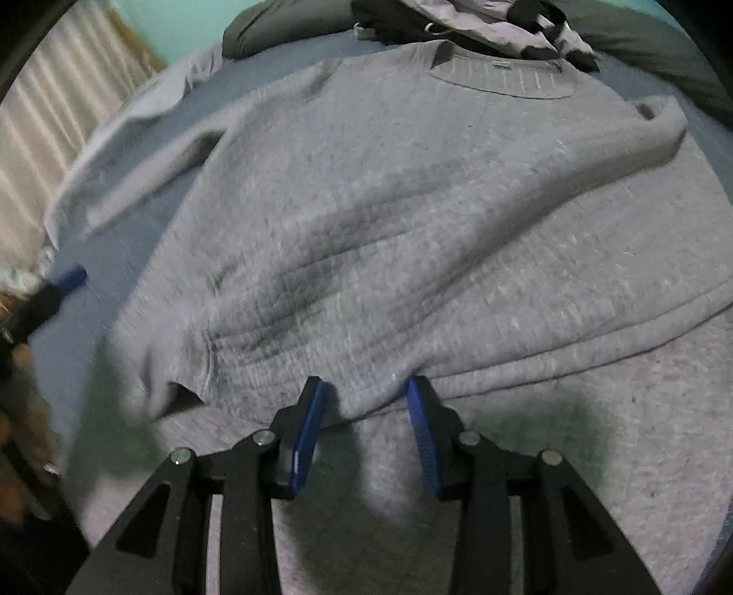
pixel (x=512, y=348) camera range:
10.5 centimetres
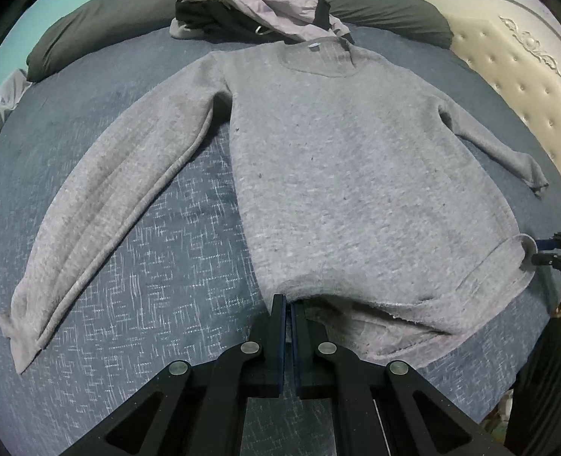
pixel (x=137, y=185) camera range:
21.2 centimetres
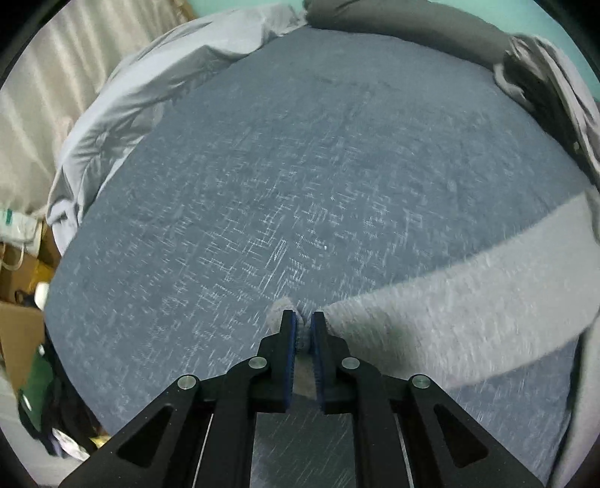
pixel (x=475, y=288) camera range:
16.2 centimetres
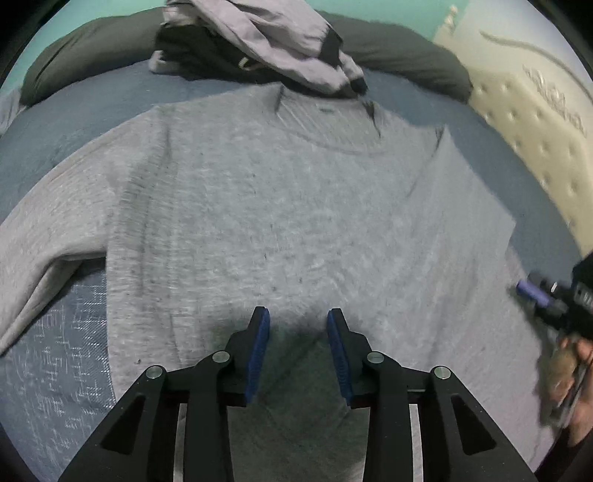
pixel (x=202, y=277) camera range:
12.9 centimetres
